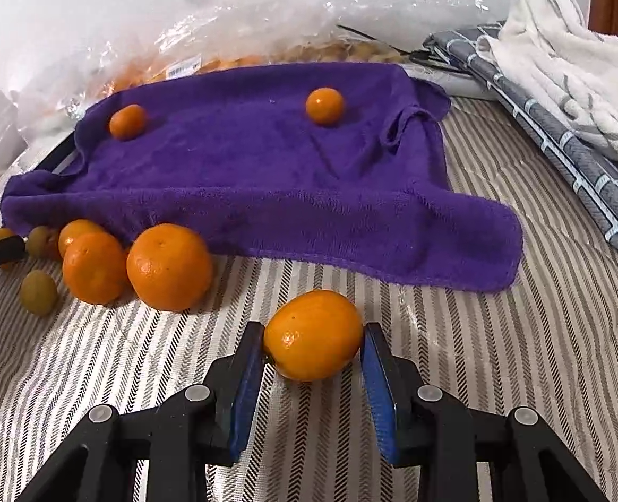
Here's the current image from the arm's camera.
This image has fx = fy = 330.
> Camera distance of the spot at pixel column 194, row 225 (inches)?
6.3 in.
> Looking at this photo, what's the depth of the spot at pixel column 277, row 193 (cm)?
14.1 cm.
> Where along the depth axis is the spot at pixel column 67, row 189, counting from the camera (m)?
0.234 m.
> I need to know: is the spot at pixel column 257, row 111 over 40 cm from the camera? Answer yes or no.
No.
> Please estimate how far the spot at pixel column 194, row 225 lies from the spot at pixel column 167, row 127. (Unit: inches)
7.2 in.
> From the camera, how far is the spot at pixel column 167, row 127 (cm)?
28.4 cm.
